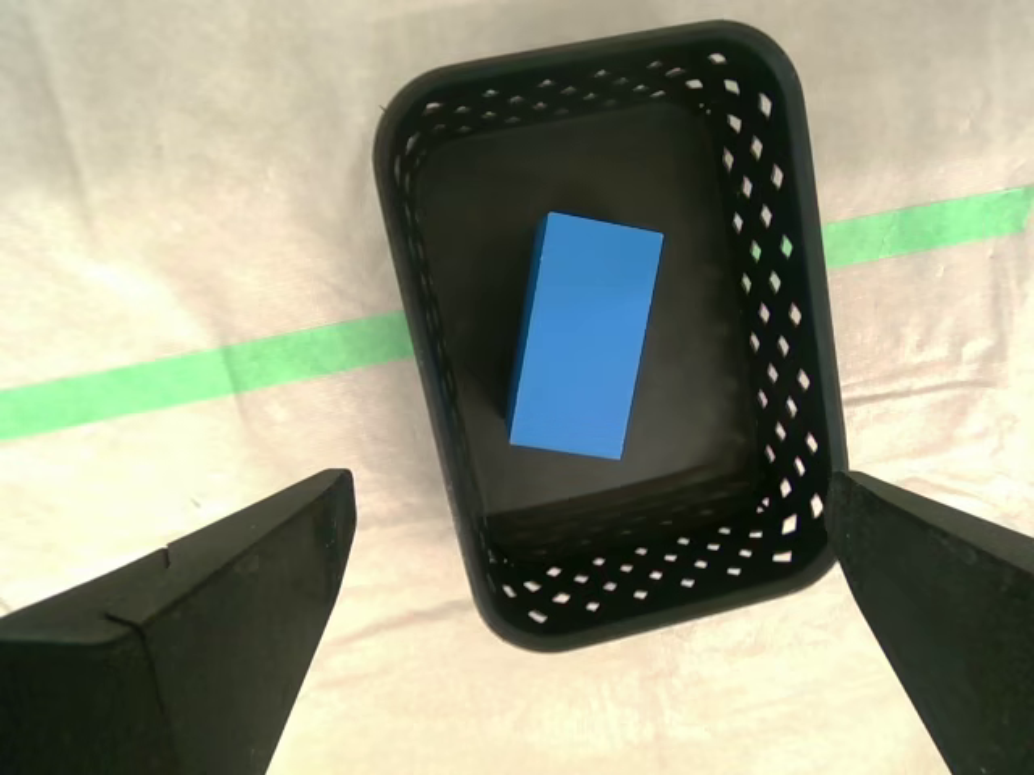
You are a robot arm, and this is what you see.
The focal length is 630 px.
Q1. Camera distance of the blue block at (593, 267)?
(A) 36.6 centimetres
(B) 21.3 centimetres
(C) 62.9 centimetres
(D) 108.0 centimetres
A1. (B) 21.3 centimetres

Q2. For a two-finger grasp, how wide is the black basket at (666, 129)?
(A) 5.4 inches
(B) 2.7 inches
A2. (A) 5.4 inches

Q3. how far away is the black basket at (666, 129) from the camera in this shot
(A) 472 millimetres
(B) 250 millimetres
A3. (B) 250 millimetres

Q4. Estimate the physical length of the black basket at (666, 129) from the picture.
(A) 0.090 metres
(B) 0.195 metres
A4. (B) 0.195 metres

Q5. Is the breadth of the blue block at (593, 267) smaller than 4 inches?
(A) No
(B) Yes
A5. (B) Yes

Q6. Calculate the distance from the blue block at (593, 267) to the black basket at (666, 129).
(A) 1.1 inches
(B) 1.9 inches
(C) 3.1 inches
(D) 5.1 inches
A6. (C) 3.1 inches

